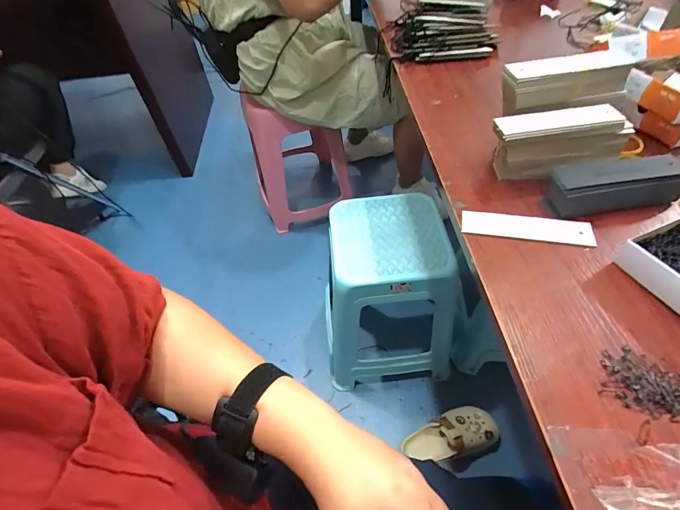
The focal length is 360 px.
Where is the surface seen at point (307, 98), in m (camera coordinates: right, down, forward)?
(-0.091, -0.436, 0.991)

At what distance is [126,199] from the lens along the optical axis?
5.258 feet

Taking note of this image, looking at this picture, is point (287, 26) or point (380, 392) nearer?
point (287, 26)

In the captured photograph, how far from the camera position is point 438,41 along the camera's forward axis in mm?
645

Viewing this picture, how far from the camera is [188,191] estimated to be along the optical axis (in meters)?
1.66

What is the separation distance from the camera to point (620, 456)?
0.777 ft

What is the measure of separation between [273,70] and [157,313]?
0.81m

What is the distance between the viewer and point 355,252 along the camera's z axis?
0.73 meters

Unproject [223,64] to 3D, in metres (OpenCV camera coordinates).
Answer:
(-0.337, -0.549, 1.026)

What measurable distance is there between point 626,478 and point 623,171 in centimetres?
28.8

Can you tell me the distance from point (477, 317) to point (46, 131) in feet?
5.03

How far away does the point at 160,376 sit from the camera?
0.981ft

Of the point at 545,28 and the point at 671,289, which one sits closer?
the point at 671,289

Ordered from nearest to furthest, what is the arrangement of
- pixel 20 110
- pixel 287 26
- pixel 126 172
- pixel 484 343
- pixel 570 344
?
pixel 570 344, pixel 287 26, pixel 484 343, pixel 20 110, pixel 126 172

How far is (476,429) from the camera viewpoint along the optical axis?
85.9 cm

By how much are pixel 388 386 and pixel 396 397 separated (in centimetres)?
3.8

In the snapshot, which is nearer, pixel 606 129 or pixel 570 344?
pixel 570 344

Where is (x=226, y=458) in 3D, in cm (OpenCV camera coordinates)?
(-9.6, 17.3, 30.2)

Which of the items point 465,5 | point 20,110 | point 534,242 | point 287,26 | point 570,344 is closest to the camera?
point 570,344

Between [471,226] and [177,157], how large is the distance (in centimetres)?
202.5

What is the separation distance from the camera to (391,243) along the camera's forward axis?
2.460 ft

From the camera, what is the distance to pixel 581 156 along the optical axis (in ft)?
1.31

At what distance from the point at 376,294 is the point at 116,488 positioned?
560 mm
